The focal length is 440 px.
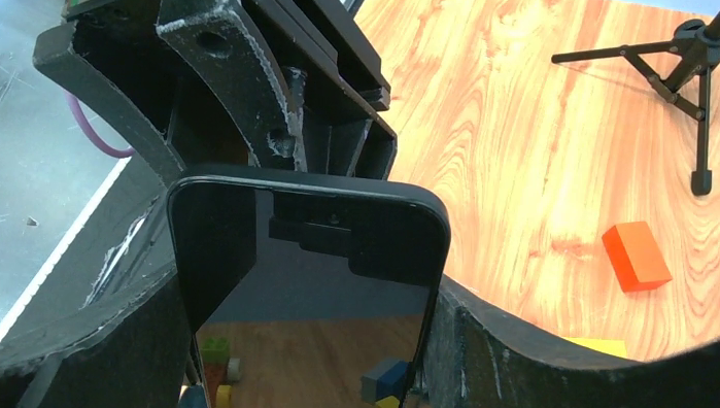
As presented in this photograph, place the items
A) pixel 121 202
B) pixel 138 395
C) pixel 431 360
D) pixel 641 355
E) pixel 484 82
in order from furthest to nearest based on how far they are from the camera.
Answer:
pixel 484 82 → pixel 121 202 → pixel 641 355 → pixel 431 360 → pixel 138 395

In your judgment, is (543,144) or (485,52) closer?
(543,144)

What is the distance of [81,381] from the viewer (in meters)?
0.073

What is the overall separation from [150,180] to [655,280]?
1.464 ft

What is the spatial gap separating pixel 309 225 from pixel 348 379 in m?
0.056

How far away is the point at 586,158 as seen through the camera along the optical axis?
428mm

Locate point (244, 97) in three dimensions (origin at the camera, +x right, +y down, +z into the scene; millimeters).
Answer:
(-31, -29, 118)

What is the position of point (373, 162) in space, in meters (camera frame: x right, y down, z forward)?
(0.005, -0.017, 0.184)

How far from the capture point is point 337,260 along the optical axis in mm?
110

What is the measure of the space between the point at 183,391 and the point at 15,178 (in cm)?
43.2

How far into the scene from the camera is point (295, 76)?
0.422 ft

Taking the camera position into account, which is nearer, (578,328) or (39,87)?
(578,328)

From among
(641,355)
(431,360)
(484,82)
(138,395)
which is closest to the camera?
(138,395)

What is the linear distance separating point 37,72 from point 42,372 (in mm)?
585

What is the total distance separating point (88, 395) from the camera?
0.247 ft

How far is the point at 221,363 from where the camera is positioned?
13.1 centimetres

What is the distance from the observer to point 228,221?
0.106m

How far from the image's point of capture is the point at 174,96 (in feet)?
0.445

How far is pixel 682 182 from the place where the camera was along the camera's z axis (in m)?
0.412

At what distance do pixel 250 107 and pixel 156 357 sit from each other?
70 millimetres

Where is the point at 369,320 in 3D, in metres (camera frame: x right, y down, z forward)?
(0.002, 0.032, 0.120)

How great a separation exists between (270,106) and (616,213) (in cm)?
37.4

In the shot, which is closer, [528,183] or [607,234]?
[607,234]
